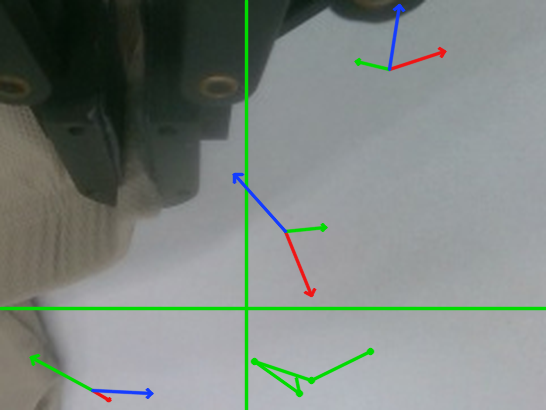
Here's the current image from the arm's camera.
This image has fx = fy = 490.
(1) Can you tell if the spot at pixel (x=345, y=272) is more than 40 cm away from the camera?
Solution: no
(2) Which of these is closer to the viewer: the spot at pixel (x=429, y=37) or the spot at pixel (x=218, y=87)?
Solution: spot at pixel (x=218, y=87)
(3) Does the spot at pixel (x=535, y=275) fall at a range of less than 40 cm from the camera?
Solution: yes
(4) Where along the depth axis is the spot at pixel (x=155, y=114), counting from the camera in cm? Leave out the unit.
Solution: 7.6
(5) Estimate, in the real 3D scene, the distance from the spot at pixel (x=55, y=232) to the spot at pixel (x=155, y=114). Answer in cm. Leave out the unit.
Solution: 7.2
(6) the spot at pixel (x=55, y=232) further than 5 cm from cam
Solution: yes
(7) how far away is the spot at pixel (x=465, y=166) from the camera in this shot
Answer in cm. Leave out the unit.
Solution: 13.9
